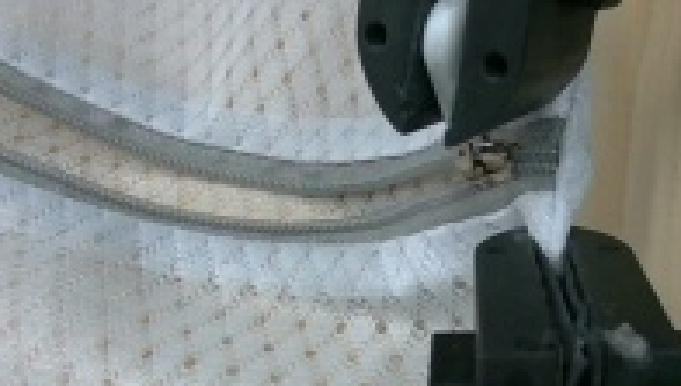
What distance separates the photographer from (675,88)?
0.470ft

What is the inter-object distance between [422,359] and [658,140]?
0.216 ft

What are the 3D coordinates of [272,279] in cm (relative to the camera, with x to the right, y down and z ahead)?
(-1.1, 1.5, 13.5)

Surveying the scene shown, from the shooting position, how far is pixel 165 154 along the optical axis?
15.5cm

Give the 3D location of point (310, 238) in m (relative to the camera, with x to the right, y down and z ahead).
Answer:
(-0.005, 0.008, 0.134)

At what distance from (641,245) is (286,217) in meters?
0.064

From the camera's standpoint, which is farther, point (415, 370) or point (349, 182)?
point (349, 182)

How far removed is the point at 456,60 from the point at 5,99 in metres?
0.113

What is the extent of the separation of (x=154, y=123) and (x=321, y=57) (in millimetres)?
35

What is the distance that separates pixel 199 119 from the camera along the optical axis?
15.9 cm

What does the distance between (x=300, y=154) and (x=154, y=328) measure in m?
0.041

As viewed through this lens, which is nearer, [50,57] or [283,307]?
[283,307]

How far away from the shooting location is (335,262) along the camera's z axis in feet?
0.410

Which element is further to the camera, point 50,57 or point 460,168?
point 50,57

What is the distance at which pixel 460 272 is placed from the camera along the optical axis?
11.6cm

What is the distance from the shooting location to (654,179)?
13.3 centimetres

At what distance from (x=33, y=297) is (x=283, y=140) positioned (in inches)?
2.01

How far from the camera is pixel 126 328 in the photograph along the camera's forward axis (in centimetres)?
13.5

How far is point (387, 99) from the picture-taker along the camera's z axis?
0.099 m

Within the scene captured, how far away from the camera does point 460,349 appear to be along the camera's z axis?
79 millimetres

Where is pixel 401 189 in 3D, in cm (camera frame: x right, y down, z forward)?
(1.1, -0.1, 13.5)
